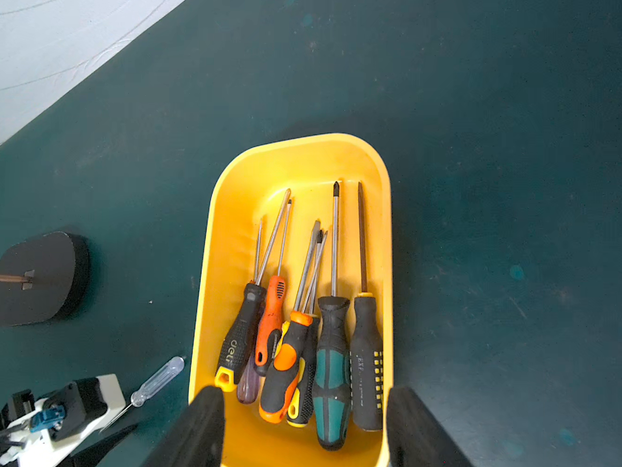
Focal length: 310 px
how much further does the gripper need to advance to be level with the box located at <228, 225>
22.3 cm
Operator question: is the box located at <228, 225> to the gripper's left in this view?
yes
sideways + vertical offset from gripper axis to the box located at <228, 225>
6.9 cm to the left / 5.0 cm down
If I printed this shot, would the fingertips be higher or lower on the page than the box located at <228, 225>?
lower
